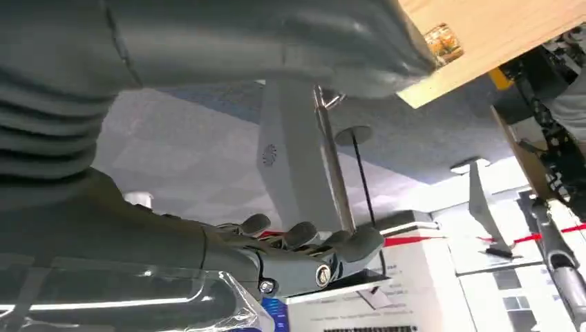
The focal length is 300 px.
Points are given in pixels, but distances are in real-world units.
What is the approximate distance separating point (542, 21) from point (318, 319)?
6.107 meters

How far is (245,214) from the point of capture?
3.788m

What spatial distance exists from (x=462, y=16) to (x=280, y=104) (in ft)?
2.841

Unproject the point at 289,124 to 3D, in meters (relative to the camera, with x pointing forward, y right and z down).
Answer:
(1.165, -0.017, -0.167)

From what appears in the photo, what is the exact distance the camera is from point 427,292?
4575 mm

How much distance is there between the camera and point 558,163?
1.434 meters

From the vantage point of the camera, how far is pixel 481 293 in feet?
16.121

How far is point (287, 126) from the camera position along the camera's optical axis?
116.0 cm

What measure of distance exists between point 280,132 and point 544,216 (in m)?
1.391

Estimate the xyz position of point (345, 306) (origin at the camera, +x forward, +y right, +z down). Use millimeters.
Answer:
(5378, 932, 2508)

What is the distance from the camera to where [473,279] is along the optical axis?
5025 millimetres

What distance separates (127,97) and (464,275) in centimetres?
571.4

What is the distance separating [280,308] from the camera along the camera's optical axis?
20.605 feet

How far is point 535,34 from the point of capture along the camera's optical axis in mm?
409

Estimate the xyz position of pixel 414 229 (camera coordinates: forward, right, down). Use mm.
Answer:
(4932, 1997, 1027)

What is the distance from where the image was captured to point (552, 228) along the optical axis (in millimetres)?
1438
